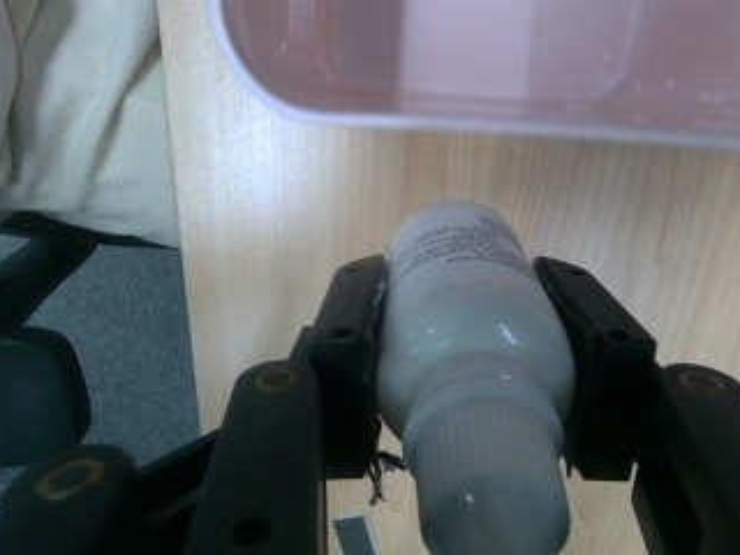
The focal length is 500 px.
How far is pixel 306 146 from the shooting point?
0.250 metres

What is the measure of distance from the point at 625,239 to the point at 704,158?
5.4 centimetres

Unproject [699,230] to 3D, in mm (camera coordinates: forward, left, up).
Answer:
(251, -173, 25)

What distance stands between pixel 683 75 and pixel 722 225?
8.2 centimetres

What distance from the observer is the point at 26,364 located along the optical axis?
11.50 inches

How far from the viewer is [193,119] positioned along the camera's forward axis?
250 millimetres

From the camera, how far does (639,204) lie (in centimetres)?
24.8

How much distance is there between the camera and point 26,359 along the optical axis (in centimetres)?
29.1

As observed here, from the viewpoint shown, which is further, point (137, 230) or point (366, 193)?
point (137, 230)

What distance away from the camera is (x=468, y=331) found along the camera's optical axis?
0.240ft

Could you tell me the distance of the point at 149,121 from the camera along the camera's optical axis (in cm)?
28.2

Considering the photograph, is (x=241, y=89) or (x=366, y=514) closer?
(x=241, y=89)

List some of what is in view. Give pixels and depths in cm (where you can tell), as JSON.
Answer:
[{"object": "ribbed cap", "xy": [489, 472]}, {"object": "open pink plastic box", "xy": [544, 123], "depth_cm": 23.7}, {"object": "bare wooden table", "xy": [660, 232], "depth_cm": 25.3}]

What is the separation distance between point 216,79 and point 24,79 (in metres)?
0.107

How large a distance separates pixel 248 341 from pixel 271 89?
0.632 ft

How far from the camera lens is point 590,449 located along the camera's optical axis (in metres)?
0.077

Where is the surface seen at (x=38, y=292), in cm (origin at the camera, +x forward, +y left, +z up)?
(43.1, 27.0, -1.2)
